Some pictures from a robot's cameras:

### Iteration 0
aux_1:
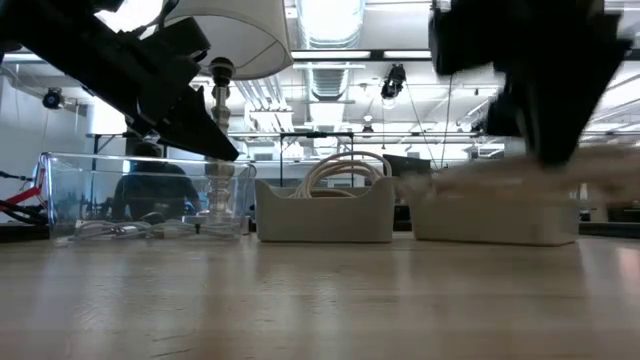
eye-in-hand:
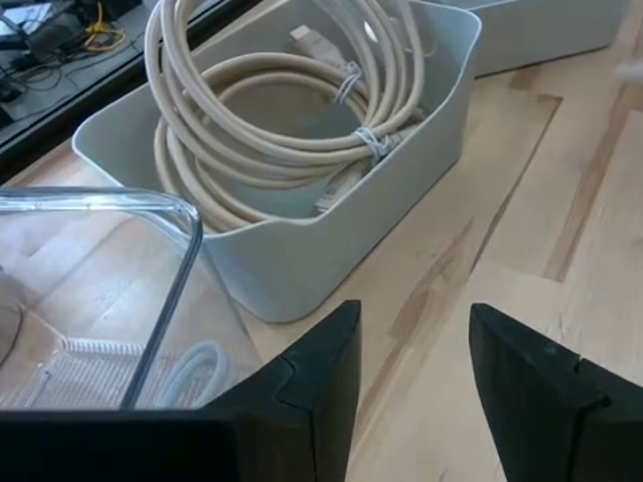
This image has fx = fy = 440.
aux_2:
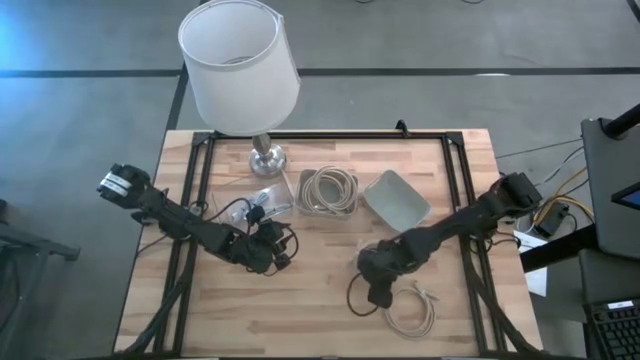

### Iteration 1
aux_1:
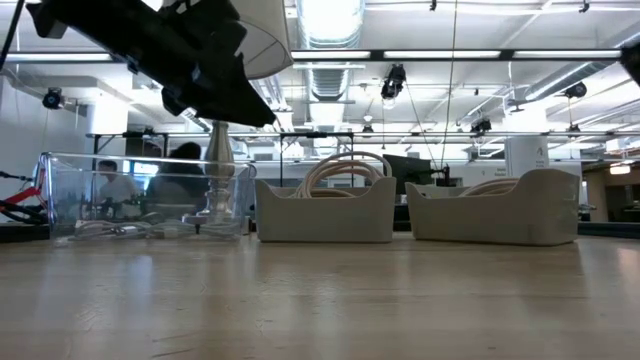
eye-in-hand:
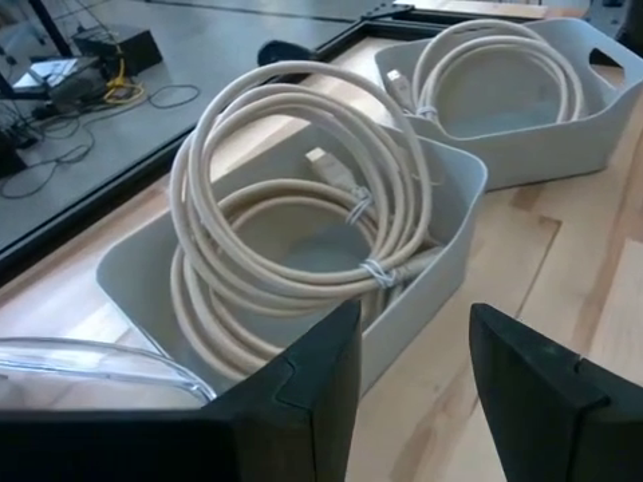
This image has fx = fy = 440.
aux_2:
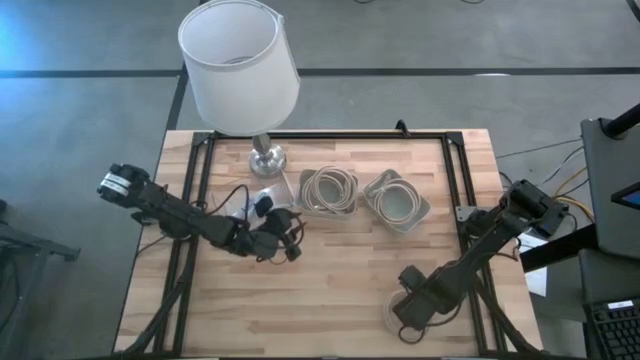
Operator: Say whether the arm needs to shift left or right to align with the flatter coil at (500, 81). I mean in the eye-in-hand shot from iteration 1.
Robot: right
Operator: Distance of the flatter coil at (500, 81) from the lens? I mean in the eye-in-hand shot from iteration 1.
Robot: 423 mm
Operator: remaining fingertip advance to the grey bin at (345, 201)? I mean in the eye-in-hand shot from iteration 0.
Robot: 95 mm
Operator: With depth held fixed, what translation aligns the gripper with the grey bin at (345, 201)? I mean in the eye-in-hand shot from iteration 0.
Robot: left: 25 mm, up: 7 mm
